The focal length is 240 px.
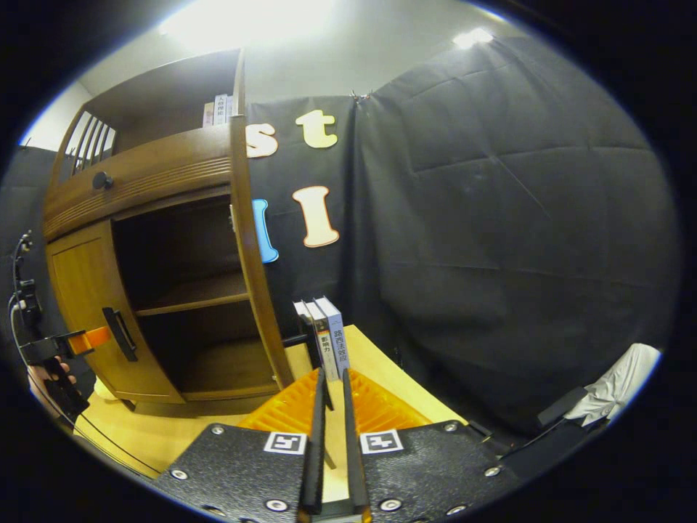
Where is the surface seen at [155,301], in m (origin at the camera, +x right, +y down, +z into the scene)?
(-0.445, 0.102, 0.394)

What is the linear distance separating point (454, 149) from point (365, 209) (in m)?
0.555

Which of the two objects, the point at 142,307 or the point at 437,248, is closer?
the point at 142,307

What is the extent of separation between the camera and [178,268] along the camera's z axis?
638 millimetres

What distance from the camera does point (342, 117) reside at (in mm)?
1071

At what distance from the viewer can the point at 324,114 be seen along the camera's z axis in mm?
1044

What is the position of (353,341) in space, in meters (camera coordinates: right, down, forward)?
(0.021, 0.337, 0.823)

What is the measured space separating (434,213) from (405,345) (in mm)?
683

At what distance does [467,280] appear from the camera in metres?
0.656

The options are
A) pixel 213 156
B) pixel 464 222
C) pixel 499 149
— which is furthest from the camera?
pixel 464 222

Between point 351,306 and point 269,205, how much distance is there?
66.8cm

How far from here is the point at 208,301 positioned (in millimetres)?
383

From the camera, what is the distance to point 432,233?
0.761 metres

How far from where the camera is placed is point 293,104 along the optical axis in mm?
983

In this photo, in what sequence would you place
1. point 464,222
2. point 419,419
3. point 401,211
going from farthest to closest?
point 401,211
point 464,222
point 419,419

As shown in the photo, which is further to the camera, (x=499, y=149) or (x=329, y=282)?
(x=329, y=282)

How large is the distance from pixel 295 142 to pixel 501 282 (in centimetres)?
110.7

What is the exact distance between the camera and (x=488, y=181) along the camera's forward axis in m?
0.539

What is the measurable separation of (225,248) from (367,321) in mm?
791

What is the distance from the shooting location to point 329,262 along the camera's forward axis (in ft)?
3.512

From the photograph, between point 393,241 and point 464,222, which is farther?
point 393,241

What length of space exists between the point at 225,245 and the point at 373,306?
0.771 meters

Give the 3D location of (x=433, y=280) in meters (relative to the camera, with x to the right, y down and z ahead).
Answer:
(0.302, 0.072, 0.778)
